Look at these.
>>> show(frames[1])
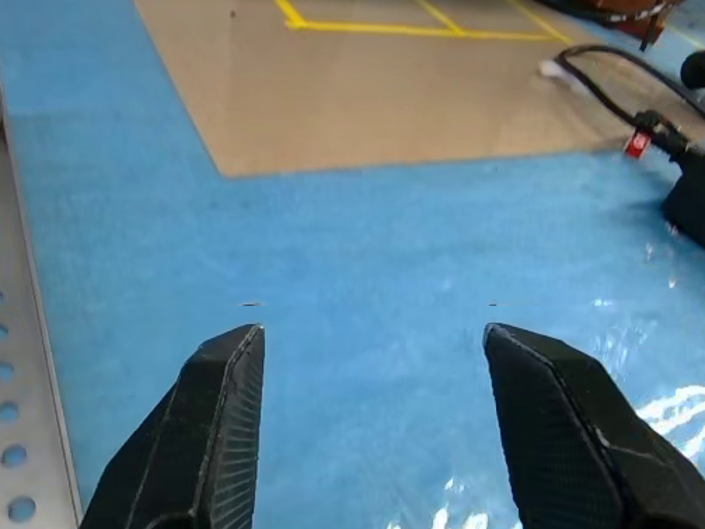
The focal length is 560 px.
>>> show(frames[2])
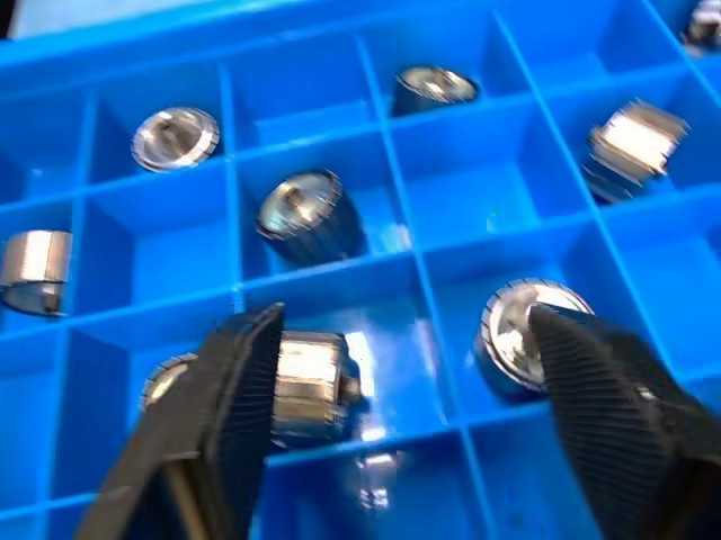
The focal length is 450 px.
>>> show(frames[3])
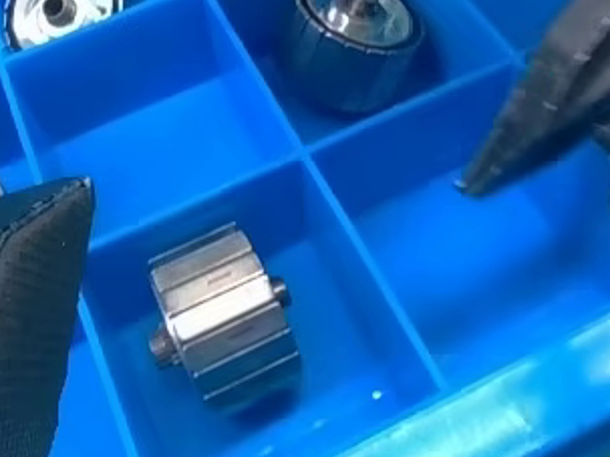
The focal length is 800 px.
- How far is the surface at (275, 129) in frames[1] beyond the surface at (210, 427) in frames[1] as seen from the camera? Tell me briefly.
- It's 0.226 meters farther away.
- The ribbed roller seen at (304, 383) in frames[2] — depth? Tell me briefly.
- 0.124 meters or so.
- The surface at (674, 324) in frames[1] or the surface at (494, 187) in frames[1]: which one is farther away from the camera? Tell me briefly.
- The surface at (494, 187) in frames[1] lies farther out.
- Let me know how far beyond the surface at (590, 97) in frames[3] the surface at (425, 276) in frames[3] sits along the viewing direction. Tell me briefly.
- Approximately 0.062 meters.
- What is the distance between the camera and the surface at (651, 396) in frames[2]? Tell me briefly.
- Looks like 0.064 meters.
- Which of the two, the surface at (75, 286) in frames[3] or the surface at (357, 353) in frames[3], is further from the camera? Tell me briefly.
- I'd go with the surface at (357, 353) in frames[3].
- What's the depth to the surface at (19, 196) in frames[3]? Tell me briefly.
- The surface at (19, 196) in frames[3] sits about 0.092 meters away.
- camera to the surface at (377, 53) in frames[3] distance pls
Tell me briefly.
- I'd say 0.186 meters.
